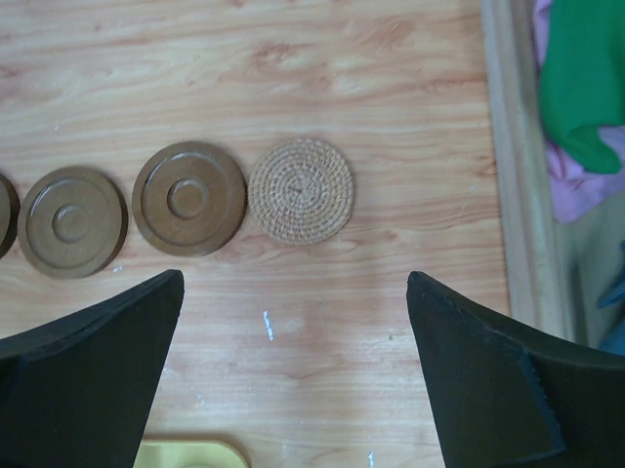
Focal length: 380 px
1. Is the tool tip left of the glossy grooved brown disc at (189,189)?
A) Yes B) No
B
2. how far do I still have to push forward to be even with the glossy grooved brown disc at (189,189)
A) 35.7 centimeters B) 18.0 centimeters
B
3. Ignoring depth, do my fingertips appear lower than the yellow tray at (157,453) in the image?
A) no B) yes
A
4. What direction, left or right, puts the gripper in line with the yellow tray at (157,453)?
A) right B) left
B
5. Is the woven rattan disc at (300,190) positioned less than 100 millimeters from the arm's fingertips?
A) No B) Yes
A
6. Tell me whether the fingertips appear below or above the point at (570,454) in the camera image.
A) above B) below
A
